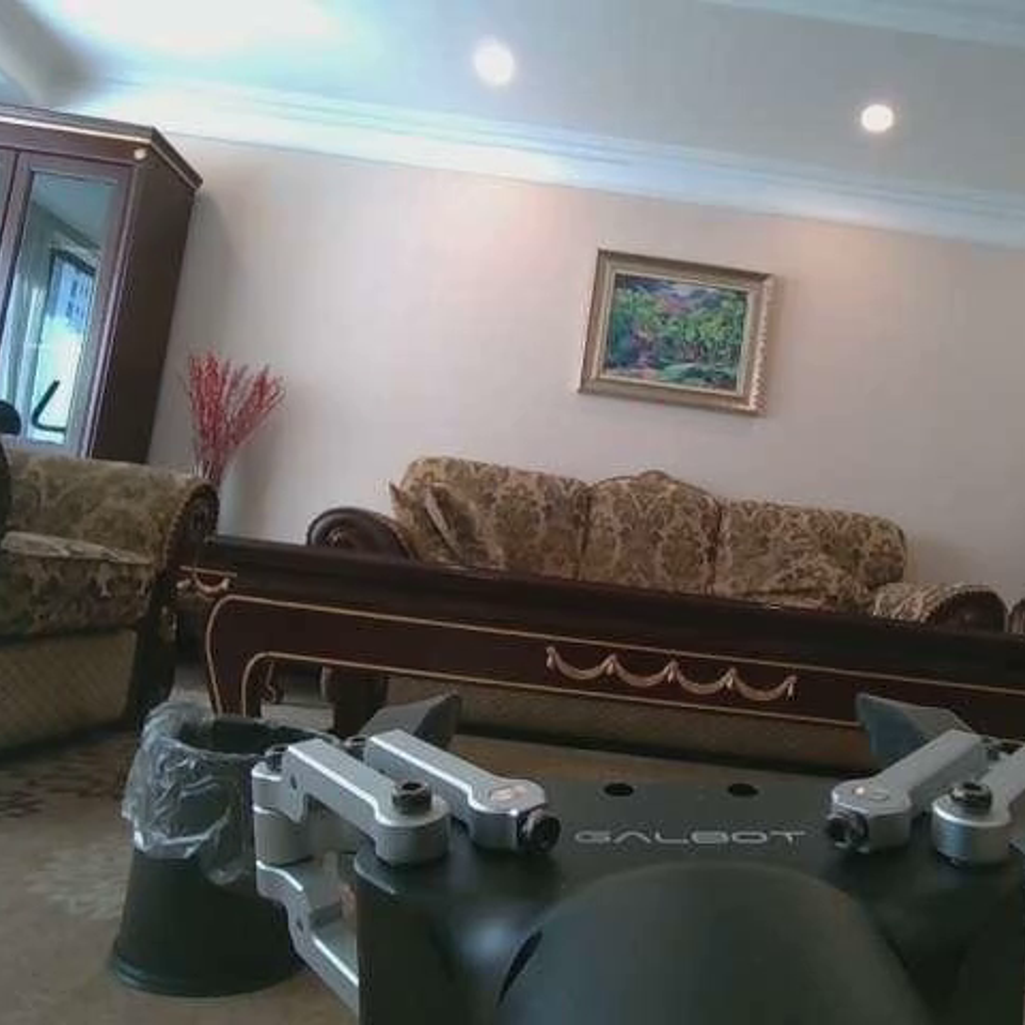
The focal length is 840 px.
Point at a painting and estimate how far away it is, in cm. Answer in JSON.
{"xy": [675, 329], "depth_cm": 372.1}
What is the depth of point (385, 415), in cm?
363.6
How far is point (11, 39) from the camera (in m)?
3.410
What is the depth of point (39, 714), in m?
1.704
